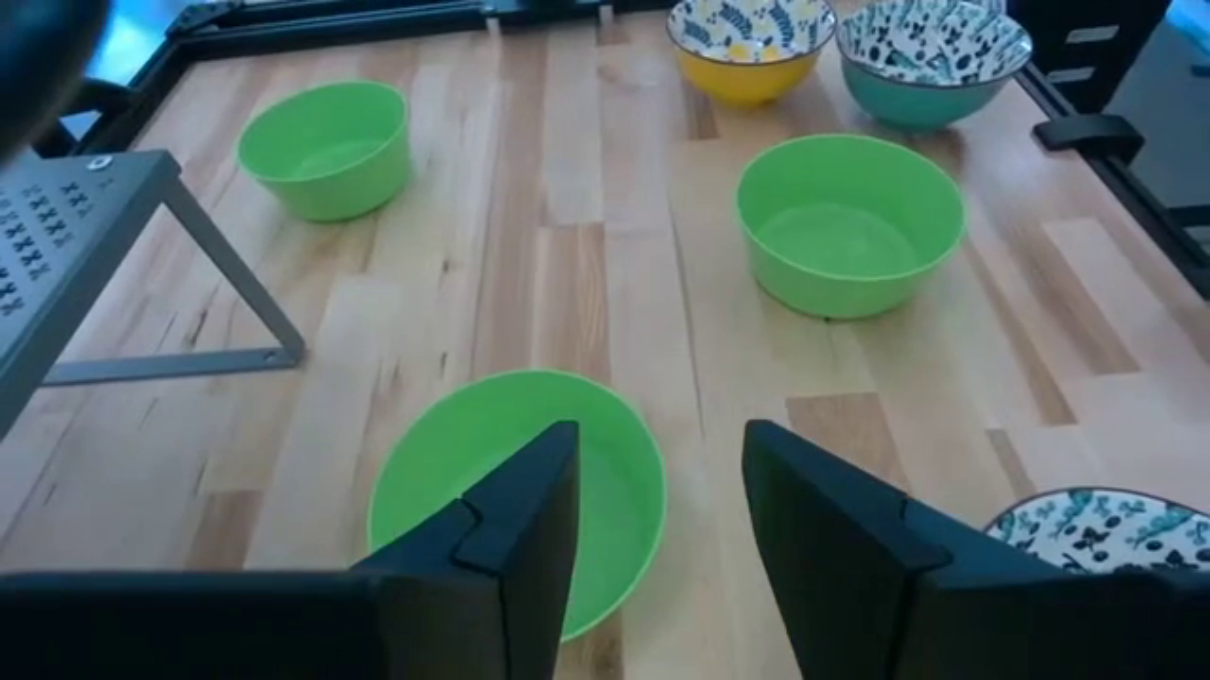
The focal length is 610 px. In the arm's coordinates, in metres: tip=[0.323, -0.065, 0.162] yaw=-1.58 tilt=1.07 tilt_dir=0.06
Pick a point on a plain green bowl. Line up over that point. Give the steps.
Plain green bowl: at (851, 204)
Spot straight below the gripper: below the picture
Gap right in the picture ≈ 0.123 m
Gap up in the picture ≈ 0.262 m
Picture right, in the arm's axes = (cos(yaw), sin(yaw)) = (cos(-1.58), sin(-1.58)) = (-0.009, -1.000)
Picture up, in the arm's axes = (-sin(yaw), cos(yaw)) = (1.000, -0.009)
Move = gap right × picture right + gap up × picture up = 0.123 × (-0.009, -1.000) + 0.262 × (1.000, -0.009) = (0.261, -0.125) m
New position = tip + move = (0.323, -0.065) + (0.261, -0.125) = (0.584, -0.190) m
Distance to move = √(0.261² + (-0.125)²) = 0.289 m
Lined up already (within 0.02 m)? 0.289 ≥ 0.02, so no
